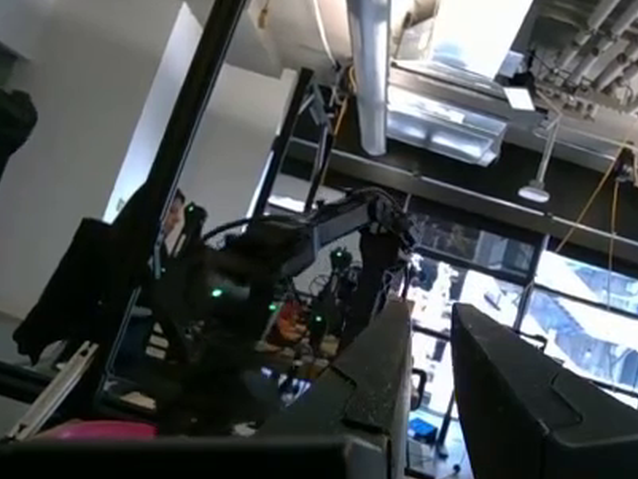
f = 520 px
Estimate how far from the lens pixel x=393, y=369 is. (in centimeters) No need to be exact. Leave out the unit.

7

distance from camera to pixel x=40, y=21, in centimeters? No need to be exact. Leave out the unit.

419

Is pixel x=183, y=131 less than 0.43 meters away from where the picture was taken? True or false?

false

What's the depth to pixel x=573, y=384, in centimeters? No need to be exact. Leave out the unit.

7

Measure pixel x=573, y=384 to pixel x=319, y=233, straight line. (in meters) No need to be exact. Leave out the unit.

0.55

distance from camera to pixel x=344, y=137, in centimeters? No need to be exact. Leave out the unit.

479

